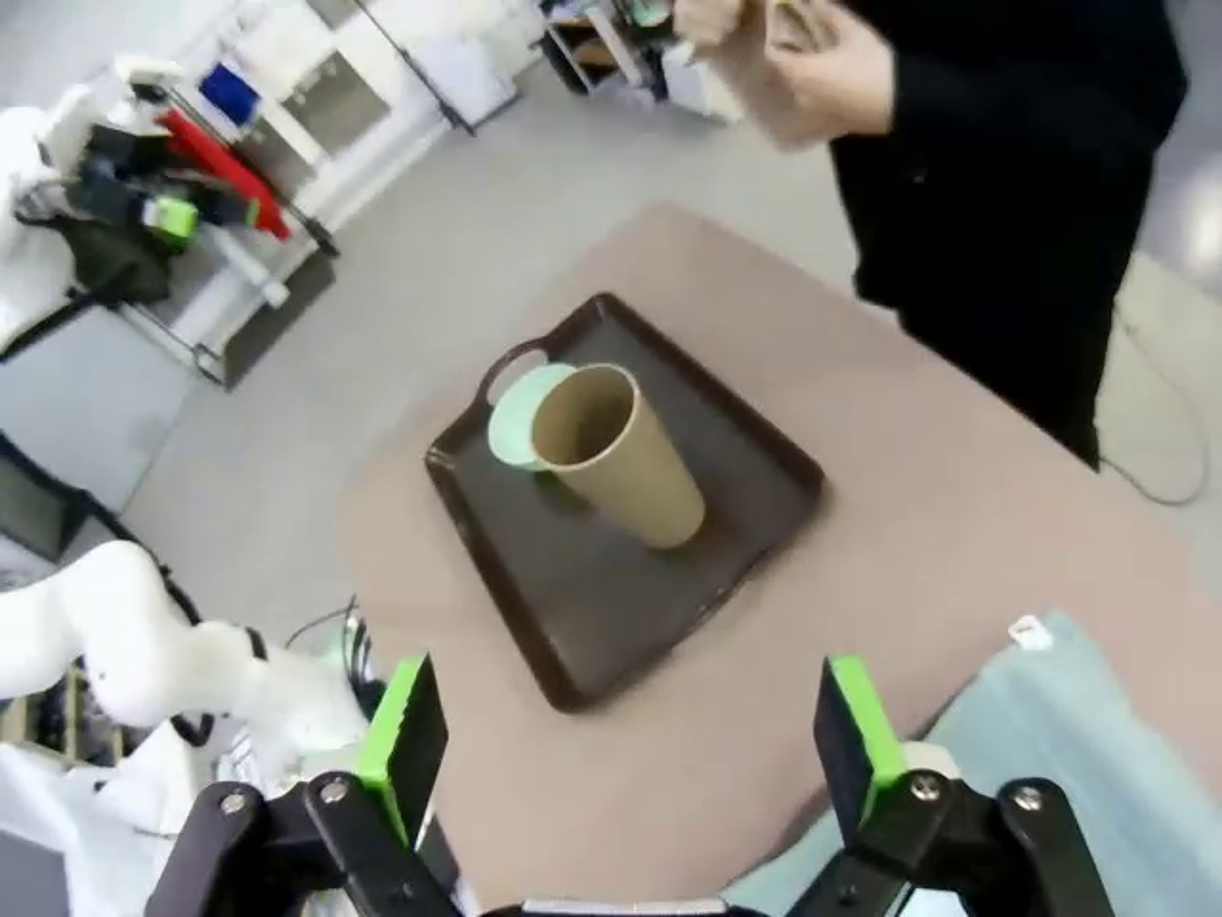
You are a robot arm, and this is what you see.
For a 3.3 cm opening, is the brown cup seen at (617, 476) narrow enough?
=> No.
